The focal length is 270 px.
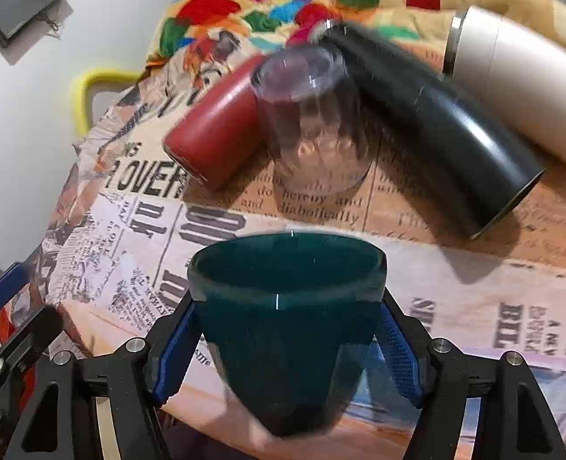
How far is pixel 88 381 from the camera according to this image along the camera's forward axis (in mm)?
58

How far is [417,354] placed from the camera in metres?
0.070

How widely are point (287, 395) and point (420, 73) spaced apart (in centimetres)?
17.6

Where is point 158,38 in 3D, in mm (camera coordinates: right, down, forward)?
(-377, -571, 604)

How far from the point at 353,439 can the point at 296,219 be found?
148 mm

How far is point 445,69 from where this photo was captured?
0.147 metres

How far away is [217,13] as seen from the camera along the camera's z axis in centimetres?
49.6

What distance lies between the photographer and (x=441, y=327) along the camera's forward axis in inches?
5.13

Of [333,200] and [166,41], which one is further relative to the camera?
[166,41]

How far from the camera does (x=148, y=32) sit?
3.734 ft

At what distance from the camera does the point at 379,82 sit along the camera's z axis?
144 mm

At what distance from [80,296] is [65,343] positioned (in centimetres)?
6.4

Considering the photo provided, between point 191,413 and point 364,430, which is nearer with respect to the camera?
point 364,430

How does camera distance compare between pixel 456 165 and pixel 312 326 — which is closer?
pixel 312 326

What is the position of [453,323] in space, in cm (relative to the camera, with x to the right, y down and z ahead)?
(9.8, 5.4, 12.9)

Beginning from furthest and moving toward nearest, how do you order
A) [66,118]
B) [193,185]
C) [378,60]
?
1. [66,118]
2. [193,185]
3. [378,60]

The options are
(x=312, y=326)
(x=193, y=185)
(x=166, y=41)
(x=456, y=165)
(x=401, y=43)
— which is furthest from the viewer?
(x=166, y=41)

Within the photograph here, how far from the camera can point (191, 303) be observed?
0.323 ft

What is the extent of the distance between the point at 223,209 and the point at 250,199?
0.023 metres

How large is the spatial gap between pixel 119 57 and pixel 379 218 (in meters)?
1.552

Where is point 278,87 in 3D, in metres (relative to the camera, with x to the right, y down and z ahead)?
(-0.002, -0.073, 0.127)

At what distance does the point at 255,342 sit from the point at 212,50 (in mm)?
498

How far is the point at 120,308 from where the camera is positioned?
0.679 feet
